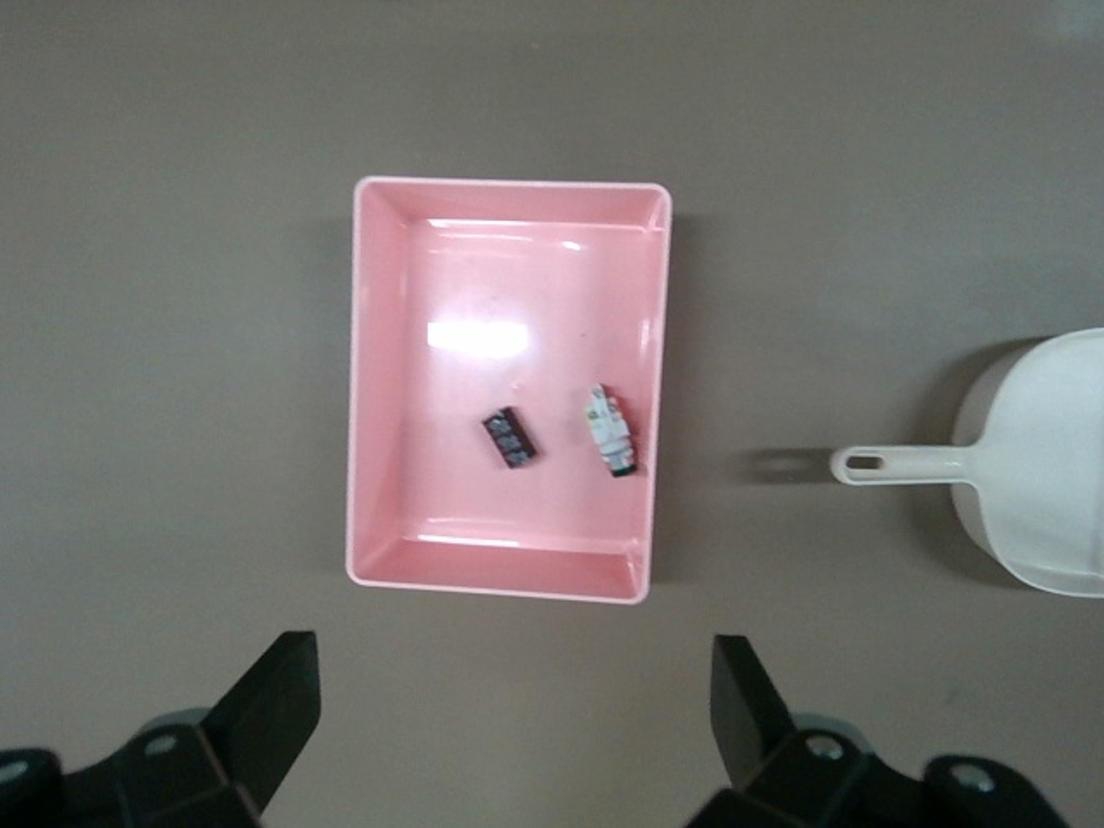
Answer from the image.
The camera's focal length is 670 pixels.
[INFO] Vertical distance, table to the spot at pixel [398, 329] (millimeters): 18
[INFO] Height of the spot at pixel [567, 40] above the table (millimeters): 0
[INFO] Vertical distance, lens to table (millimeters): 613
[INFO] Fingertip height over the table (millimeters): 455
